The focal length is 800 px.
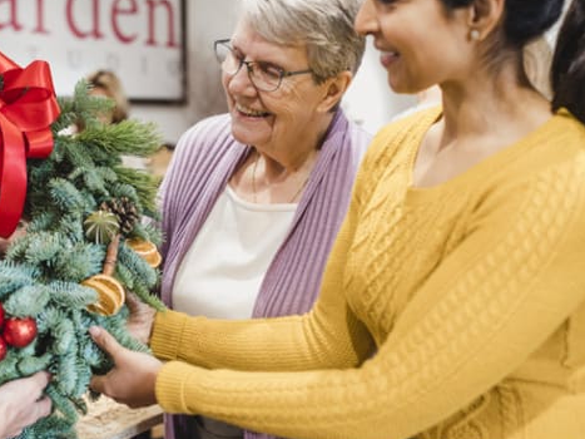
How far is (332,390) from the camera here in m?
1.09

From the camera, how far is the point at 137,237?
125 centimetres

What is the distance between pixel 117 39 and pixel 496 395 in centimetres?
444

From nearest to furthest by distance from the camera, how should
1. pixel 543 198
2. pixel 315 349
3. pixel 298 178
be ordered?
1. pixel 543 198
2. pixel 315 349
3. pixel 298 178

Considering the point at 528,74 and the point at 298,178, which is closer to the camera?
the point at 528,74

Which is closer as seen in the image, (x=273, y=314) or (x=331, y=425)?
(x=331, y=425)

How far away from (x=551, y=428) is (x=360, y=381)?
266 mm

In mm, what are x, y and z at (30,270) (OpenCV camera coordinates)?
(-360, 70, 1093)

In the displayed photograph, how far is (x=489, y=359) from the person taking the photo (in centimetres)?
99

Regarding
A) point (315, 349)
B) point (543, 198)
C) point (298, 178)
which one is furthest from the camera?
point (298, 178)

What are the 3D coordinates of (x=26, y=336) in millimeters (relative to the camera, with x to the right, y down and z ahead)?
(-340, 150, 1018)

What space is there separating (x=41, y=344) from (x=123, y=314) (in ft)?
0.58

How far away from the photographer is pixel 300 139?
163 centimetres

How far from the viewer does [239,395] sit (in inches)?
45.4

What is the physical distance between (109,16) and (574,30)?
4.34 meters

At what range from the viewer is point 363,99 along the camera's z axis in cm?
697

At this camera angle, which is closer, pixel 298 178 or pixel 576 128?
pixel 576 128

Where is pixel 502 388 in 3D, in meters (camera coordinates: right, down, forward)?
(0.28, 0.22, 1.08)

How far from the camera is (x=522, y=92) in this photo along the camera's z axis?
1.11m

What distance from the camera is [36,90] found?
3.84ft

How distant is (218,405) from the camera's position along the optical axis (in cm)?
117

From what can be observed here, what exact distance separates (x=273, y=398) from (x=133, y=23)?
4.46m

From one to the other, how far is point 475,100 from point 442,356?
36cm
